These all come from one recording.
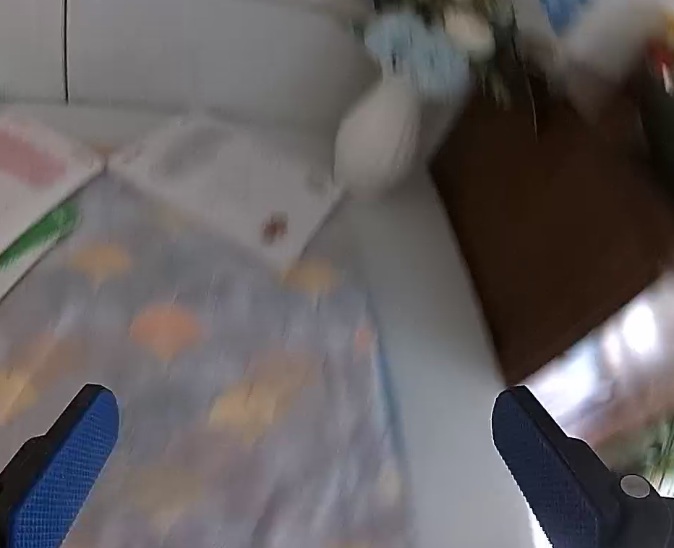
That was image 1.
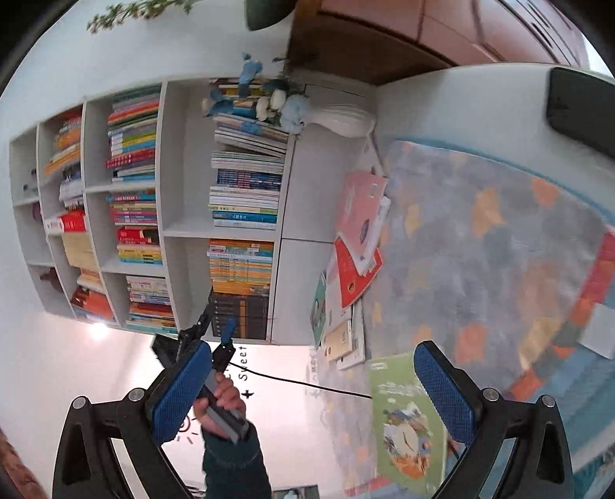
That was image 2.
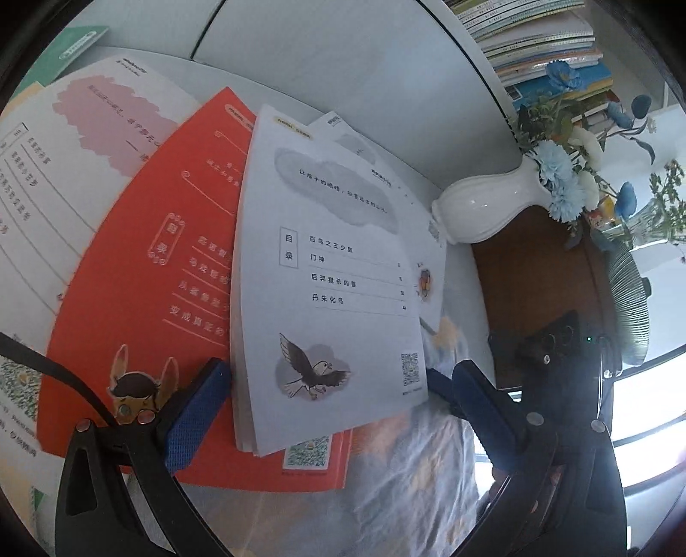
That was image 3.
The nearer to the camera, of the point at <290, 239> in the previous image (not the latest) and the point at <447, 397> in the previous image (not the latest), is the point at <447, 397> in the previous image (not the latest).
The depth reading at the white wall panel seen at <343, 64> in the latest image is 19cm.
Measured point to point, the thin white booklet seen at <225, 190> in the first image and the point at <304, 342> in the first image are 18cm apart.
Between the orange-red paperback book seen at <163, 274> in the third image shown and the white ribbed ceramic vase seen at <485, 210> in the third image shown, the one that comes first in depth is the orange-red paperback book.
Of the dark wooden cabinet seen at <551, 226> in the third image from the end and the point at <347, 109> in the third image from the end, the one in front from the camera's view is the dark wooden cabinet seen at <551, 226> in the third image from the end.
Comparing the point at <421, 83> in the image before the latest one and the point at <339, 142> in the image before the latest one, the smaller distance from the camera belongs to the point at <421, 83> in the image before the latest one.
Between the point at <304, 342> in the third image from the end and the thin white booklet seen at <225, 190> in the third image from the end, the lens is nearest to the point at <304, 342> in the third image from the end.
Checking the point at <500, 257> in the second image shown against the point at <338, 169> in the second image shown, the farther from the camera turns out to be the point at <338, 169> in the second image shown.
